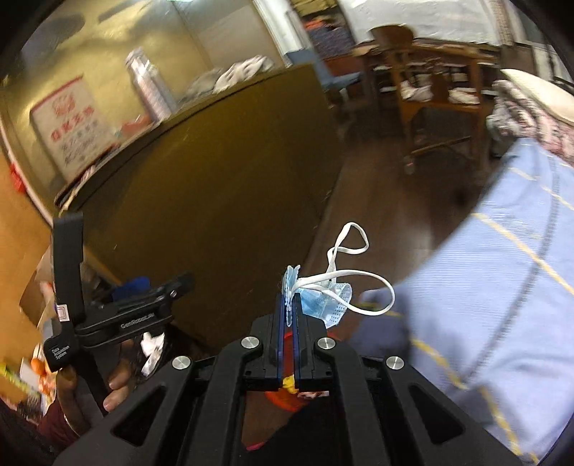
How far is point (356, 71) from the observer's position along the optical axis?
200.4cm

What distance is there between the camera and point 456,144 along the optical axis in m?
1.004

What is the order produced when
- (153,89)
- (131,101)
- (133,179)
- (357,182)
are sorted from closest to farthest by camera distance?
(133,179) < (153,89) < (131,101) < (357,182)

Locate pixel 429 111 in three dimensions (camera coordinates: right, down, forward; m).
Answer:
(1.418, -1.340, 1.591)

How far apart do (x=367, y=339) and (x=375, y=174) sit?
1115 millimetres

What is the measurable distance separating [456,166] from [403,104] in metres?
0.503

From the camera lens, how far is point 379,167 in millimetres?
1171

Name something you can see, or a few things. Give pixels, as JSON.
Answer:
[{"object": "blue face mask", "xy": [323, 300]}]

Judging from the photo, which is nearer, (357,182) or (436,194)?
(436,194)

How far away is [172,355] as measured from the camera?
0.507 metres

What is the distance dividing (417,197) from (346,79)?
1.424 m

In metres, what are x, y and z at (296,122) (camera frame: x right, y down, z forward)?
(0.028, -0.450, 0.727)

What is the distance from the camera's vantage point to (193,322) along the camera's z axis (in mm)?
395

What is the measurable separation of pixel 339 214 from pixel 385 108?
5.767 feet

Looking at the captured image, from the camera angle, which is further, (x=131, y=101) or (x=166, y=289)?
(x=131, y=101)

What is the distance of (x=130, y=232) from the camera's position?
27.9 centimetres

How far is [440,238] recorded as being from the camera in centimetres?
71.8

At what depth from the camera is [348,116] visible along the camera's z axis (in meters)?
2.007
